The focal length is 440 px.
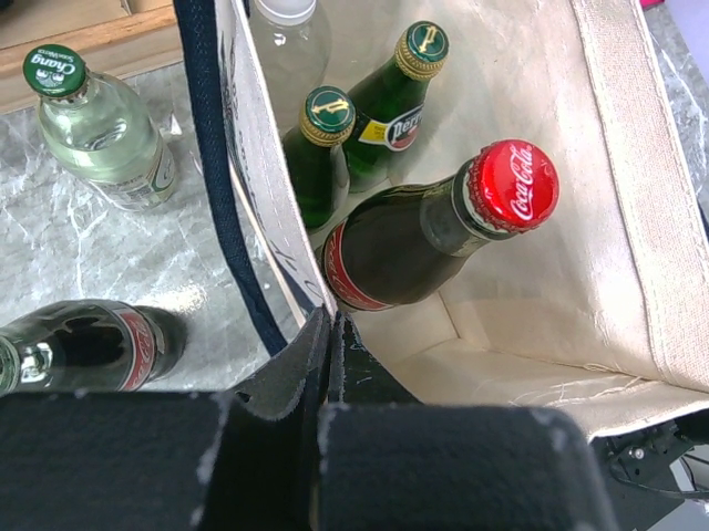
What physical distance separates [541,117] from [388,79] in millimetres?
93

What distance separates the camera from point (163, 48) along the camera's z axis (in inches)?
14.31

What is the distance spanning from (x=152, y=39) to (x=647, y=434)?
591 millimetres

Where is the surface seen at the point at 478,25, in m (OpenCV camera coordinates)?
(0.074, -0.144, 0.255)

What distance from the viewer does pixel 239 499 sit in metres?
0.043

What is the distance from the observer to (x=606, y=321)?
0.219 meters

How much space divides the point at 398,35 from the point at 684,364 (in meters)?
0.258

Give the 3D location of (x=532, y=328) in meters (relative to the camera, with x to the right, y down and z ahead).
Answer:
(0.119, 0.040, 0.286)

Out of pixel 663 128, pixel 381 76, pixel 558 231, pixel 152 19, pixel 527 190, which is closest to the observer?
pixel 527 190

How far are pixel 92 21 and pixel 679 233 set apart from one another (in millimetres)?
459

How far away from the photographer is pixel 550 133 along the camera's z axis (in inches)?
9.59

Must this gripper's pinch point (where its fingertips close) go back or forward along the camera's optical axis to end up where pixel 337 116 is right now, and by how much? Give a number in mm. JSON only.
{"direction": "forward", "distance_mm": 67}

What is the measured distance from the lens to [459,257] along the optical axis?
16.9 centimetres

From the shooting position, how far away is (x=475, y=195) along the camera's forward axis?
4.91 inches

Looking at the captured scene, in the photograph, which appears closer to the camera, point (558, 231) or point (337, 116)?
point (337, 116)

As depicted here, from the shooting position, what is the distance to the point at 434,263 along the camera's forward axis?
17.5cm

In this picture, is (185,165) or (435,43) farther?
(185,165)

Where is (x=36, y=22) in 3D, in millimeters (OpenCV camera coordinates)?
(-267, -207, 362)

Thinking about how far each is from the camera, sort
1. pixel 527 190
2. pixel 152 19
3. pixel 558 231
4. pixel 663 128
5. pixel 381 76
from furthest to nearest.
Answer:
pixel 152 19
pixel 381 76
pixel 558 231
pixel 663 128
pixel 527 190

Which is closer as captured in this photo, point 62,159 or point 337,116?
point 337,116

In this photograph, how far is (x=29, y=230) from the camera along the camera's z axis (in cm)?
34.7

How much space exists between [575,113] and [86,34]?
34.7 centimetres

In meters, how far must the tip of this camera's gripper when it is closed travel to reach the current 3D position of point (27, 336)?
0.113

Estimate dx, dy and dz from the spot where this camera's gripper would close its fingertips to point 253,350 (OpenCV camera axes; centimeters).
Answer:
(-8.0, 5.3, 22.5)

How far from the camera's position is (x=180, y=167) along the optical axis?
379 millimetres

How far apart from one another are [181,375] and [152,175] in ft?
0.539

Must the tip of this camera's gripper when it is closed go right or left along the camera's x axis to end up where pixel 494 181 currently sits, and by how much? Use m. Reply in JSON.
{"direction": "right", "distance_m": 0.046}
